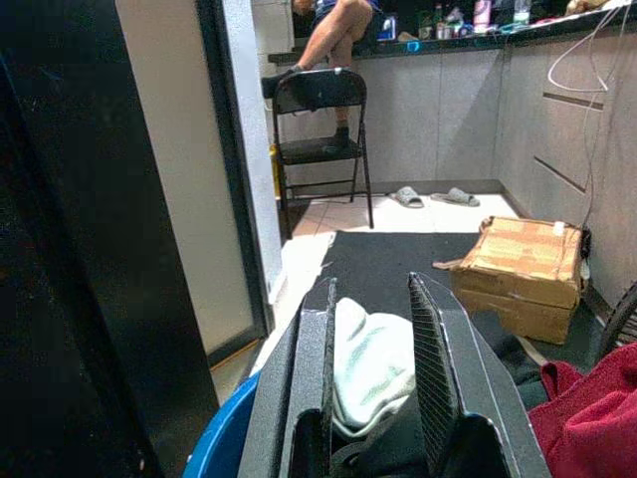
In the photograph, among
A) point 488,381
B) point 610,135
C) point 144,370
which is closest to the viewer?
point 488,381

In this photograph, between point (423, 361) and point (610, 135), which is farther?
point (610, 135)

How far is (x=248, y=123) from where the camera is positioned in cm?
107.1

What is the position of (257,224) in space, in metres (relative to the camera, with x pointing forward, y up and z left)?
(1.131, 0.043, 0.178)

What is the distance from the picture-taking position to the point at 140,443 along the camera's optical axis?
28.9 cm

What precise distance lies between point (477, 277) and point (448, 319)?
1109mm

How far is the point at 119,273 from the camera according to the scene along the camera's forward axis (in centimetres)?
26.6

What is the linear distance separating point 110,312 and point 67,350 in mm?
38

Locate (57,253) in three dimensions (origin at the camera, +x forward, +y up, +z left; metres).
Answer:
(0.216, -0.007, 0.141)

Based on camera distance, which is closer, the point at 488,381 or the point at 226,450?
the point at 488,381

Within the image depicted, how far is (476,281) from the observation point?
3.669ft

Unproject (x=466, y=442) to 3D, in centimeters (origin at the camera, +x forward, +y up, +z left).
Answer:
(6.9, -3.5, -2.5)

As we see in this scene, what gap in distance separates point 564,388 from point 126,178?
1.090ft

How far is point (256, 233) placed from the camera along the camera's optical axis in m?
1.128

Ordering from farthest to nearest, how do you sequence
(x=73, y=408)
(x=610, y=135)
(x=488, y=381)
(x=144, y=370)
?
(x=610, y=135), (x=144, y=370), (x=73, y=408), (x=488, y=381)

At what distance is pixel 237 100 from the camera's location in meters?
0.996

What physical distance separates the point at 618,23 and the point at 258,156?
102.8 cm

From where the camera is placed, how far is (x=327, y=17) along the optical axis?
5.417 ft

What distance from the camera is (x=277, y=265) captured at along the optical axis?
132.3 centimetres

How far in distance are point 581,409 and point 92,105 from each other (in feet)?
1.168

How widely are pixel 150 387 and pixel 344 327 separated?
16.0 centimetres

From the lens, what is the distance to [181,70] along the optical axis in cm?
88.2

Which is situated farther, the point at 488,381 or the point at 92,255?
the point at 92,255
